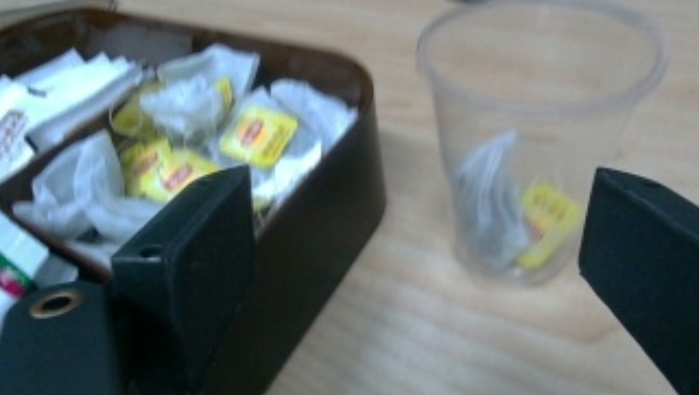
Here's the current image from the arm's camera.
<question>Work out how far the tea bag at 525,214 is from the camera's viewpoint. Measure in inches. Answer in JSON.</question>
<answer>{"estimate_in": 6}</answer>
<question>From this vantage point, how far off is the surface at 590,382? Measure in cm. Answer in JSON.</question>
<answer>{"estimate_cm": 16}</answer>
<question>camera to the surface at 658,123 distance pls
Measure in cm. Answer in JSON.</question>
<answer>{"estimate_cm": 24}</answer>
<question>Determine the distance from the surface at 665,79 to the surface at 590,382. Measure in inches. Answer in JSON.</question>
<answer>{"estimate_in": 8}</answer>
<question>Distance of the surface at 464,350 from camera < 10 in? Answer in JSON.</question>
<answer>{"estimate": true}</answer>
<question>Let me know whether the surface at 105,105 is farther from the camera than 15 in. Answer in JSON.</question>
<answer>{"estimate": false}</answer>
